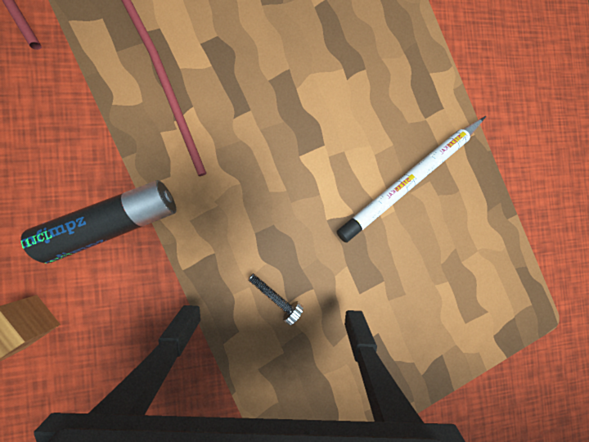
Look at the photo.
Would you say the point at (x=538, y=377) sits under 16 in away from the camera? (yes/no)
Answer: yes
The block located at (x=24, y=324) — depth?
Answer: around 5 in
Is the battery located at (x=98, y=223) at less than 2.7 in from the camera? (yes/no)
Answer: no
